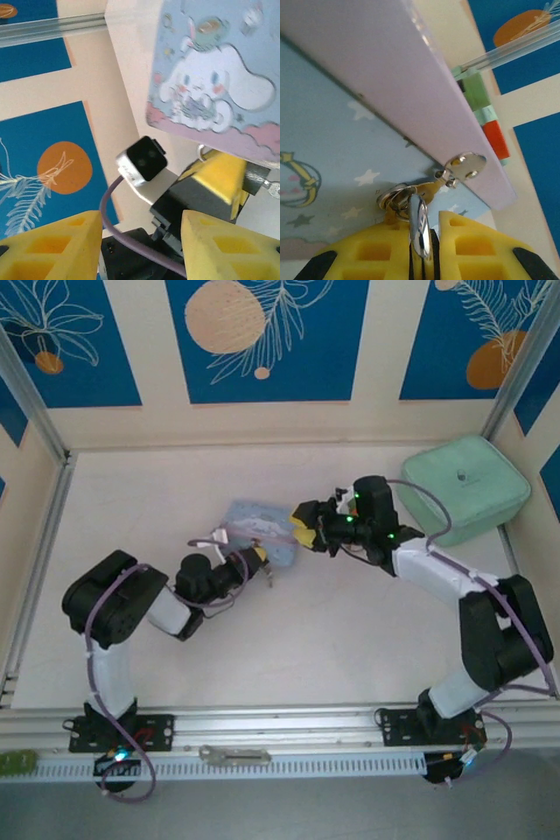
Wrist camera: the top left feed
the padlock @ column 255, row 174 left or right of hand = right
fingertip plane to the padlock @ column 255, row 174 (m) = 0.076
